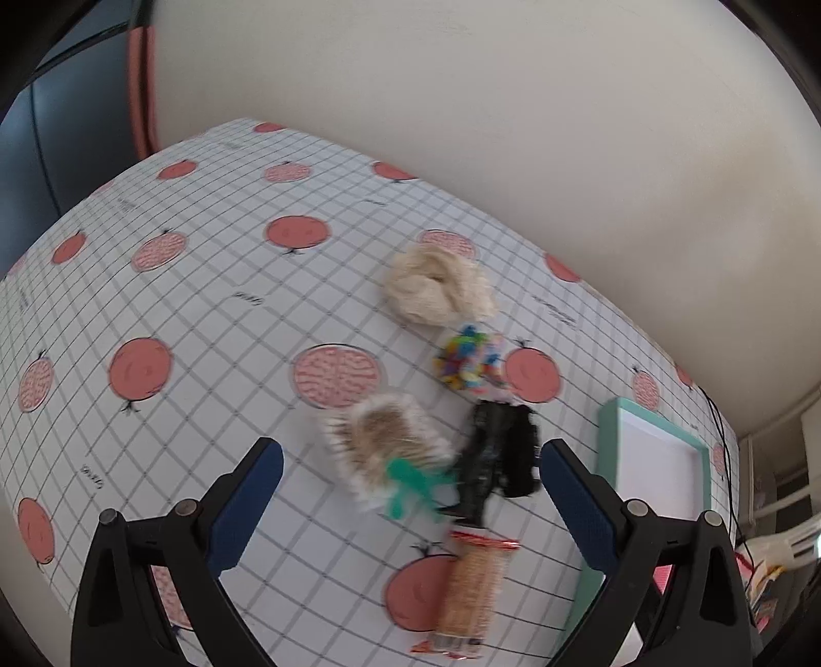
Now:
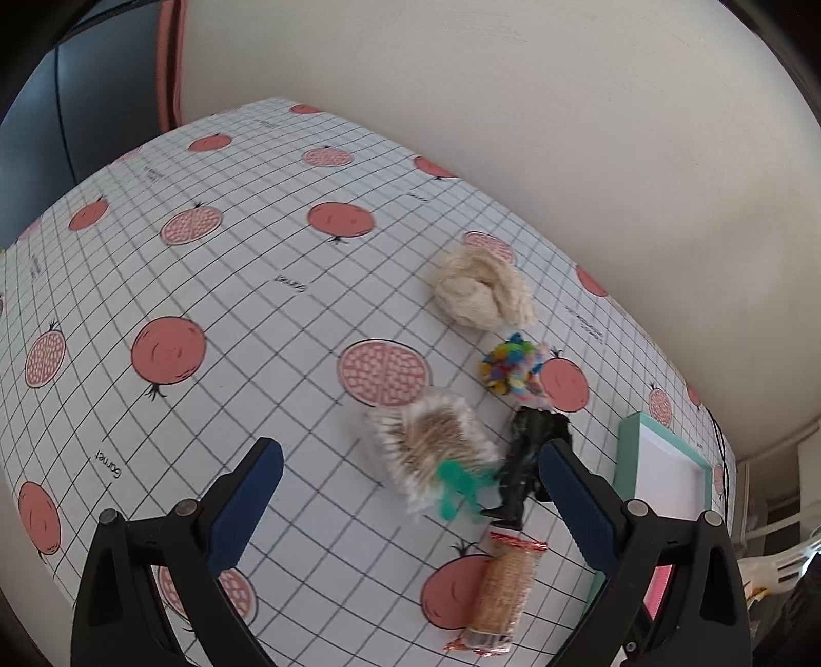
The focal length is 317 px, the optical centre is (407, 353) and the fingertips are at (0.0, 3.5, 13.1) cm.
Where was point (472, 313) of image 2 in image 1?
[422, 309]
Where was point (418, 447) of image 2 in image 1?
[364, 446]
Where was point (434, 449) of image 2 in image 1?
[381, 447]
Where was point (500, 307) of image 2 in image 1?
[453, 301]
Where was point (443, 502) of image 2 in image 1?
[394, 501]
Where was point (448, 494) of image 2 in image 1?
[400, 492]
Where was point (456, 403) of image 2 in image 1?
[402, 400]
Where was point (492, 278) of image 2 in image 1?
[444, 273]
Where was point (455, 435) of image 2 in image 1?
[402, 432]
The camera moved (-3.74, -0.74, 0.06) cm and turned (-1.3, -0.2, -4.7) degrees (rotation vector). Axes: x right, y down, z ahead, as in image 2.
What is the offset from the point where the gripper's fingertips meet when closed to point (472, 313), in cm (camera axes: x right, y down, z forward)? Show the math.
In image 1: (422, 309)
Lens distortion: small
Corrected for the turn = (422, 309) rotated by (1.3, 0.2, 4.7) degrees = (427, 303)
Parallax in x = 427 - 472 = -45 px
Pixels from centre = 427 - 407 = 20 px
Depth = (focal length * move right - pixels from centre * move ahead) / parallax = (317 * (-3.74) - 20 * 0.06) / (-45) = (-1185.58 - 1.2) / (-45) = -1186.78 / (-45) = 26.4 cm
Right of the camera = (x - centre x) * depth / focal length = (472 - 407) * 26.4 / 317 = 5.4 cm
Down from the camera = (y - centre y) * depth / focal length = (313 - 353) * 26.4 / 317 = -3.3 cm
Offset = (right, down, depth) - fingertips = (5.4, -3.3, 26.4) - (0.0, 3.5, 13.1) = (5.4, -6.8, 13.3) cm
If I closed now, would that point be between the fingertips? no
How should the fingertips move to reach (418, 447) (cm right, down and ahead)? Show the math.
In image 1: (364, 446)
Lens distortion: small
Corrected for the turn = (364, 446) rotated by (1.3, 0.2, 4.7) degrees = (358, 434)
Parallax in x = 358 - 418 = -60 px
Pixels from centre = 358 - 407 = -49 px
Depth = (focal length * move right - pixels from centre * move ahead) / parallax = (317 * (-3.74) - (-49) * 0.06) / (-60) = (-1185.58 - (-2.94)) / (-60) = -1182.64 / (-60) = 19.7 cm
Right of the camera ~ 0.7 cm
Down from the camera ~ 6.1 cm
Offset = (right, down, depth) - fingertips = (0.7, 6.1, 19.7) - (0.0, 3.5, 13.1) = (0.7, 2.6, 6.6) cm
If I closed now, would that point be between the fingertips? no
